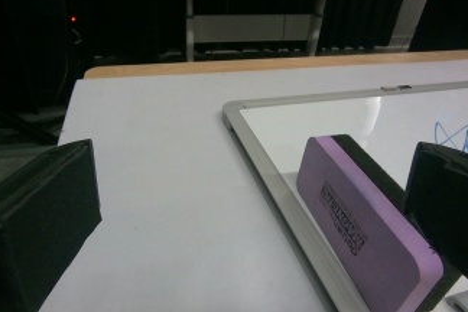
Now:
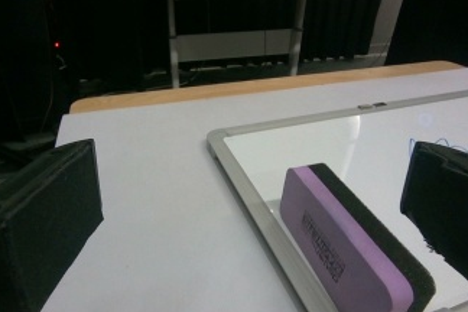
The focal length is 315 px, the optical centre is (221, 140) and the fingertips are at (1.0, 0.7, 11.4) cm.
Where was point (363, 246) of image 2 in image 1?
[389, 217]
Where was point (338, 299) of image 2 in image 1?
[356, 273]
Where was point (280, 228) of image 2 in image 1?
[296, 201]
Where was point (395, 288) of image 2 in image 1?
[424, 260]
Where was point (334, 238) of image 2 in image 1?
[356, 209]
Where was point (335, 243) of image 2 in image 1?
[357, 214]
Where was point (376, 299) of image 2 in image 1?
[401, 272]
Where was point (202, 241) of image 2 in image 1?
[214, 209]
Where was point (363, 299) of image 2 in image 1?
[385, 272]
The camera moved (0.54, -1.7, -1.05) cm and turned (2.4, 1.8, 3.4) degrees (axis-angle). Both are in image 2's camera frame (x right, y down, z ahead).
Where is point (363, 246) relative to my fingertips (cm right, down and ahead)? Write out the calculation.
In image 1: (389, 217)
Lens distortion: small
Corrected for the turn = (389, 217) rotated by (-2.4, -1.8, -3.4) degrees = (383, 220)
Shift in y = 220 - 246 = -26 px
Pixels from centre = 220 - 140 = 80 px
Depth = (focal length × move down - pixels from centre × move ahead) / shift = (315 × (-1.7) - 80 × (-1.05)) / (-26) = (-535.5 - (-84)) / (-26) = -451.5 / (-26) = 17.4 cm
Right of the camera = (x - centre x) × depth / focal length = (363 - 221) × 17.4 / 315 = 7.8 cm
Down from the camera = (y - centre y) × depth / focal length = (246 - 140) × 17.4 / 315 = 5.9 cm
From the fingertips = (right, down, depth) - fingertips = (7.8, 5.9, 17.4) - (1.0, 0.7, 11.4) = (6.8, 5.2, 6.0) cm
Between the fingers? no
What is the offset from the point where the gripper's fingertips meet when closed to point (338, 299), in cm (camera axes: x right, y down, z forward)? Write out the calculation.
In image 1: (356, 273)
Lens distortion: small
Corrected for the turn = (356, 273) rotated by (-2.4, -1.8, -3.4) degrees = (355, 279)
Shift in y = 279 - 299 = -20 px
Pixels from centre = 279 - 140 = 139 px
Depth = (focal length × move down - pixels from centre × move ahead) / shift = (315 × (-1.7) - 139 × (-1.05)) / (-20) = (-535.5 - (-145.95)) / (-20) = -389.55 / (-20) = 19.5 cm
Right of the camera ≈ 7.4 cm
Down from the camera ≈ 10.0 cm
From the fingertips = (right, down, depth) - fingertips = (7.4, 10.0, 19.5) - (1.0, 0.7, 11.4) = (6.4, 9.3, 8.1) cm
Between the fingers? no
